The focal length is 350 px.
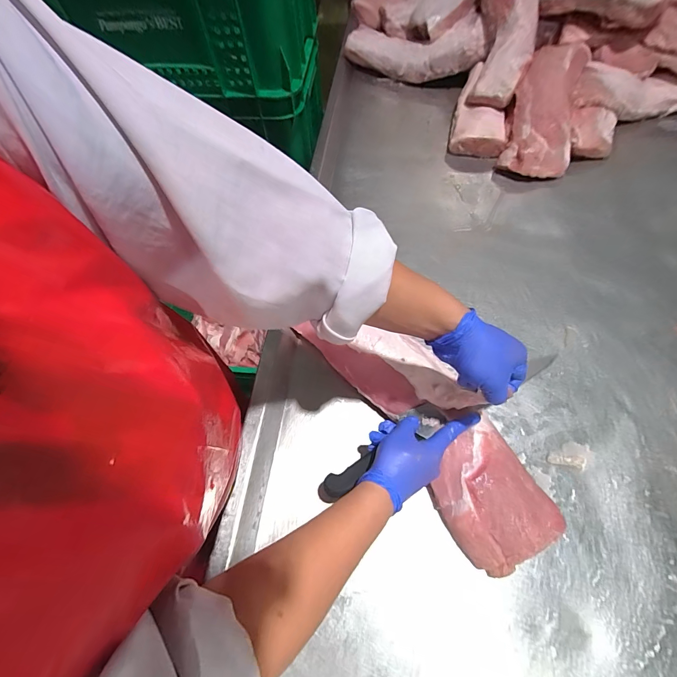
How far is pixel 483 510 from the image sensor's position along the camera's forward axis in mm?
419

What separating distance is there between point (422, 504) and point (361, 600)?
0.437ft

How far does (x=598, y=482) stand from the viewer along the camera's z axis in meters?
0.472

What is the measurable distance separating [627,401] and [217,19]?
0.893m

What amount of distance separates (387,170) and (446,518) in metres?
0.757

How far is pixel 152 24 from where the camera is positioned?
1.982ft

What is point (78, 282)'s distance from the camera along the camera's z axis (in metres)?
0.203

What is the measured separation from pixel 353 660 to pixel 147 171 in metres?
0.513

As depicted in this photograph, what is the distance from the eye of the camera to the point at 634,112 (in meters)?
0.866

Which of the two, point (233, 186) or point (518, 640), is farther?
point (518, 640)

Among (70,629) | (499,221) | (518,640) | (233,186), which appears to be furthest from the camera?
(499,221)

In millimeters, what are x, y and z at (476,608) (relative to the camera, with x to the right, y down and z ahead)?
(164, 321, 416)

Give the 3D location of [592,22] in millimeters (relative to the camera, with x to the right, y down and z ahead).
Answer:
(608, -757, 838)

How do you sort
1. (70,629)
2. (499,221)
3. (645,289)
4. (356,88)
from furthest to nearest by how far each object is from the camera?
1. (356,88)
2. (499,221)
3. (645,289)
4. (70,629)

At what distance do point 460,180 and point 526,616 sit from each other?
80.1 cm

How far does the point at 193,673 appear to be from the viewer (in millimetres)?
231

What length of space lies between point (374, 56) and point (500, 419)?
1.099 metres

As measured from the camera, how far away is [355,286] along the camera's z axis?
1.004 ft

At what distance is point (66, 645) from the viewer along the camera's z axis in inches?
6.67

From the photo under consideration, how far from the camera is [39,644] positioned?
0.514 ft

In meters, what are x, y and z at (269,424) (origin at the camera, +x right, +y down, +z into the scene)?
(-0.101, 0.124, 0.508)

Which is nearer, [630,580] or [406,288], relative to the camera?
[406,288]
